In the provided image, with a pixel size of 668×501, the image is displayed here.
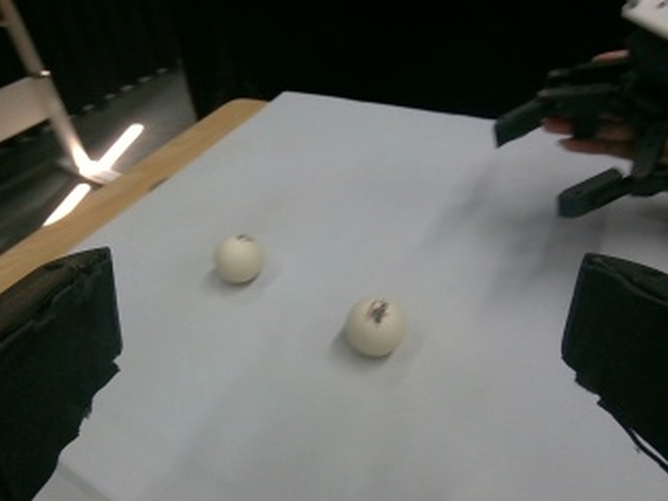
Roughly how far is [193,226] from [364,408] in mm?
255

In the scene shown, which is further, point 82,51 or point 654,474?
point 82,51

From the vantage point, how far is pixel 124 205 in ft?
1.679

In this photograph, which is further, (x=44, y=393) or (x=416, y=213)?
(x=416, y=213)

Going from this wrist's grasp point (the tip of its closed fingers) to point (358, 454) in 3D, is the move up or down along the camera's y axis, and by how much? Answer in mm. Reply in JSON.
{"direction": "down", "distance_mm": 114}

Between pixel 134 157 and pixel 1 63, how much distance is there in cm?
63.7

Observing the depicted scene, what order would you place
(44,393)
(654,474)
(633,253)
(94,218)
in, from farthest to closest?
(94,218) > (633,253) > (654,474) > (44,393)

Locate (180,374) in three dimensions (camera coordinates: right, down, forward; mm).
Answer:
(-110, 89, 317)

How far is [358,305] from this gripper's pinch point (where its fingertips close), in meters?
0.202

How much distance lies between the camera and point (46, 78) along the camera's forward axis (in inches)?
58.47

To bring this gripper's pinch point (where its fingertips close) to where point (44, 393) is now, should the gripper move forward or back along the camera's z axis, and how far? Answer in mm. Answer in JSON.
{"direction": "back", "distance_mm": 50}

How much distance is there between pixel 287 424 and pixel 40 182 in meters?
1.941

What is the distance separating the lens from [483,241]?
408 mm

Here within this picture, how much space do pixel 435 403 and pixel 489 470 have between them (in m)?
0.048

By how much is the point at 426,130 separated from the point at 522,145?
11.0 centimetres

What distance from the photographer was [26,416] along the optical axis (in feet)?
0.196

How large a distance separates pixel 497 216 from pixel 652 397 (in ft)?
1.233

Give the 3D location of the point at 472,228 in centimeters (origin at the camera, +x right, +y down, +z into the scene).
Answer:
(12.5, -2.0, 42.2)

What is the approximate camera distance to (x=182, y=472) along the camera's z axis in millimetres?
265

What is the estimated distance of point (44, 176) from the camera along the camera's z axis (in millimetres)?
1811

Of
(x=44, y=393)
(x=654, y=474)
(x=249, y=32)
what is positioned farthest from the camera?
(x=249, y=32)

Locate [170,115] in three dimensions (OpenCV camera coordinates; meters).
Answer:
(-0.783, -0.643, 2.104)

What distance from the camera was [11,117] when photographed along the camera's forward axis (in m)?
1.476

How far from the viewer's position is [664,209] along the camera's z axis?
423 millimetres

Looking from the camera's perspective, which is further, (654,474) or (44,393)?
(654,474)

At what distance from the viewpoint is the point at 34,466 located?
0.062 meters

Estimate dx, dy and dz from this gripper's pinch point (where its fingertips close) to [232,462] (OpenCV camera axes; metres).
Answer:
(-0.062, 0.121, 0.155)
